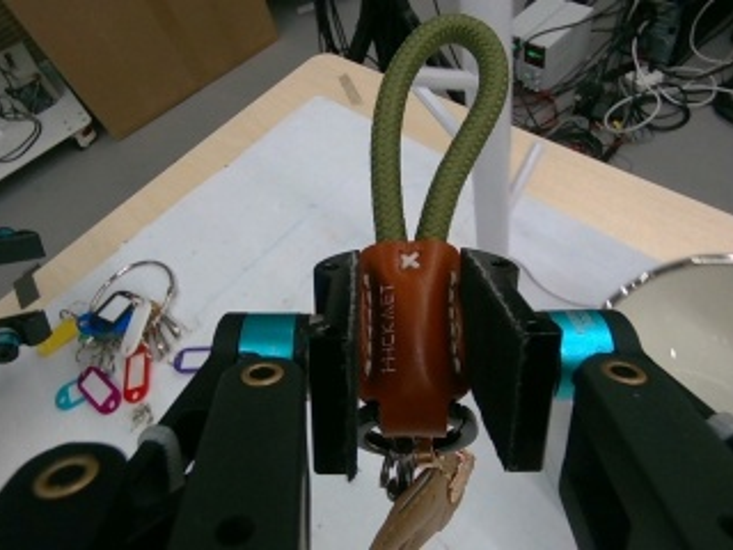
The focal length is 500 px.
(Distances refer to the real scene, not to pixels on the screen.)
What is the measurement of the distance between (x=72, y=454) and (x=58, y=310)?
482 millimetres

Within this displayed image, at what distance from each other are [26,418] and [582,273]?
451 mm

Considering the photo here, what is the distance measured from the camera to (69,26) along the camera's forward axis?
1498mm

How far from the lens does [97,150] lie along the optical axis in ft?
5.93

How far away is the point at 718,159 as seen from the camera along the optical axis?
117.7 cm

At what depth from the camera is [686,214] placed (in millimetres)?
386

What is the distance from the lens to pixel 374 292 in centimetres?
9.5

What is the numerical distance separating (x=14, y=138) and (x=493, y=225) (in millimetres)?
2077

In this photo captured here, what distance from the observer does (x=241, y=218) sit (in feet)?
1.55

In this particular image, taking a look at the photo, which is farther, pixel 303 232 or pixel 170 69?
pixel 170 69

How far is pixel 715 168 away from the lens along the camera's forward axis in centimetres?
116.6

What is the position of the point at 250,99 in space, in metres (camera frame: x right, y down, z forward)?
(-0.417, -0.630, 1.779)

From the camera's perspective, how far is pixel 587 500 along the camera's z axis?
68 mm

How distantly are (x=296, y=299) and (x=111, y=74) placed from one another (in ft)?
5.38

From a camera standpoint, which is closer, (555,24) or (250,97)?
(555,24)

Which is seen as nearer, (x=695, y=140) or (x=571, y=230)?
(x=571, y=230)

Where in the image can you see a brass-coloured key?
(424, 505)

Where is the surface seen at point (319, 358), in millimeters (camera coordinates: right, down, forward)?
(-7, 12, 74)
